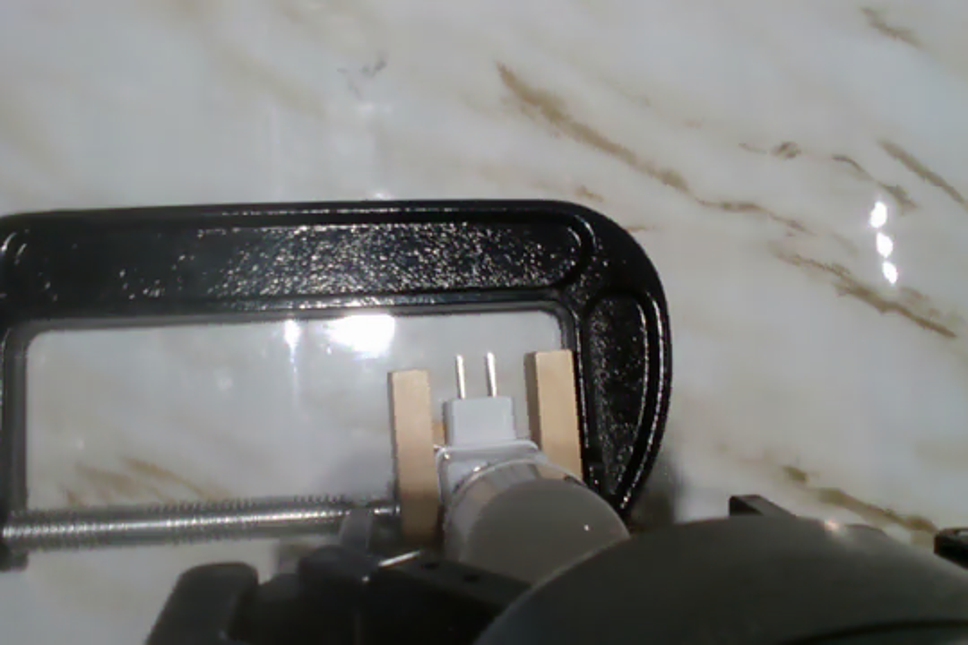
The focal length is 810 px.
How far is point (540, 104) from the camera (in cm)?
34.9
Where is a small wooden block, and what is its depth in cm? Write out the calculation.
Location: (551, 391)
Edge pixels: (529, 417), (575, 413)
Size in pixels = √((575 − 529)² + (417 − 413)²) = 46 px
True size ≈ 1.8 cm
Distance = focal length × true size / size in pixels = 810 × 1.8 / 46 = 31.7 cm
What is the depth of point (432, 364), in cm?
33.5
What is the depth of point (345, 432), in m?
0.331
